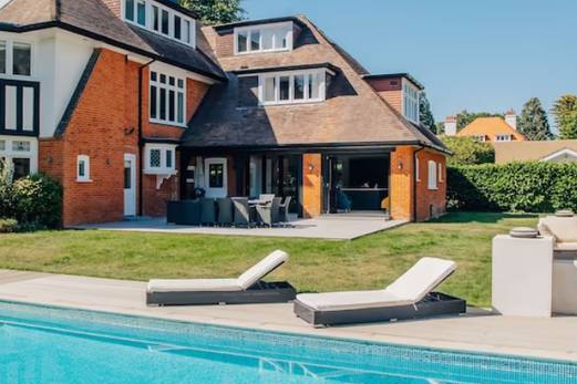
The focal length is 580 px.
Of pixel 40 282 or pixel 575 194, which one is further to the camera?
pixel 575 194

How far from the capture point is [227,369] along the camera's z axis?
6577 millimetres

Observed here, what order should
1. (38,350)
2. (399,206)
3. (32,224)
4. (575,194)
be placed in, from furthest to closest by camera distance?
(575,194)
(399,206)
(32,224)
(38,350)

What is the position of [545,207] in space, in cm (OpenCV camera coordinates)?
(1210, 72, 2738)

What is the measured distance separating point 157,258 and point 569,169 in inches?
842

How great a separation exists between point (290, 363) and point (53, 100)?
14676 mm

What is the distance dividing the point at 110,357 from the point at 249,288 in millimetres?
2402

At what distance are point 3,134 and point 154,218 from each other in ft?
20.2

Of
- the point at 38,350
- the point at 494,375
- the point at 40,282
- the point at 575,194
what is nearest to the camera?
the point at 494,375

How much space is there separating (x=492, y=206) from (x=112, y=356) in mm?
24875

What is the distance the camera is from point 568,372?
5.84 meters

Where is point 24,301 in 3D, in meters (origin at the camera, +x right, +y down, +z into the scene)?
(-3.98, 1.65, 8.69)

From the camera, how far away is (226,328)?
7.37 meters

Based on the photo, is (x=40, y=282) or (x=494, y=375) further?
(x=40, y=282)

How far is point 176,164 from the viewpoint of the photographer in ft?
79.1

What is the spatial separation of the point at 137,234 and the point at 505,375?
12004 mm

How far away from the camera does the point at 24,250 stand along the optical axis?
1368 cm

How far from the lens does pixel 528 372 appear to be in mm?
5970

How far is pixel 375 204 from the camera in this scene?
2527 cm

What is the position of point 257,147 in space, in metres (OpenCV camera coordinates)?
(-1.25, -1.77, 22.99)

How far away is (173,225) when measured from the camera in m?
19.0

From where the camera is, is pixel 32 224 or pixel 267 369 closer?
pixel 267 369

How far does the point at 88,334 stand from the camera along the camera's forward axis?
25.7 feet
